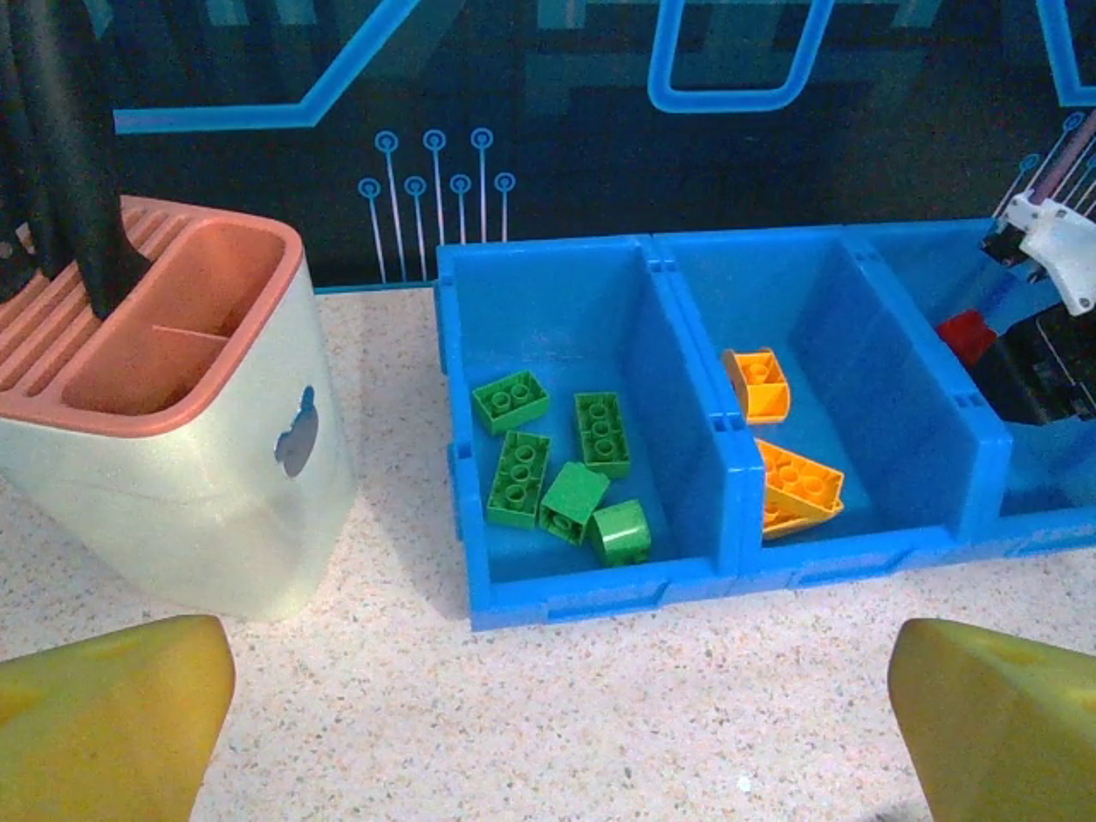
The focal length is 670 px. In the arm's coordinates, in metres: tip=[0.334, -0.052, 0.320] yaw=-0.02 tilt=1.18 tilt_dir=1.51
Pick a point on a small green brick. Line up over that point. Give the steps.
Small green brick: at (507, 403)
Where the gripper would land: below the image
Offset right in the image ≈ -0.014 m
Offset up in the image ≈ 0.288 m
Image right, in the arm's axes = (cos(yaw), sin(yaw)) = (cos(-0.02), sin(-0.02)) = (1.000, -0.020)
Image up, in the arm's axes = (-sin(yaw), cos(yaw)) = (0.020, 1.000)
Move = offset right * image right + offset up * image up = -0.014 * (1.000, -0.020) + 0.288 * (0.020, 1.000) = (-0.008, 0.288) m
Goal = tip + move = (0.334, -0.052) + (-0.008, 0.288) = (0.326, 0.236) m
Distance to move = sqrt((-0.008)^2 + 0.288^2) = 0.288 m
Lined up already (within 0.02 m)? 0.288 >= 0.02, so no
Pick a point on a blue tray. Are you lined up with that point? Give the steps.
Blue tray: at (634, 317)
Where the gripper would land: below the image
Offset right in the image ≈ 0.076 m
Offset up in the image ≈ 0.342 m
Image right, in the arm's axes = (cos(yaw), sin(yaw)) = (cos(-0.02), sin(-0.02)) = (1.000, -0.020)
Image up, in the arm's axes = (-sin(yaw), cos(yaw)) = (0.020, 1.000)
Move = offset right * image right + offset up * image up = 0.076 * (1.000, -0.020) + 0.342 * (0.020, 1.000) = (0.083, 0.340) m
Goal = tip + move = (0.334, -0.052) + (0.083, 0.340) = (0.417, 0.288) m
Distance to move = sqrt(0.083^2 + 0.340^2) = 0.350 m
Lined up (within 0.02 m)? 0.350 >= 0.02, so no
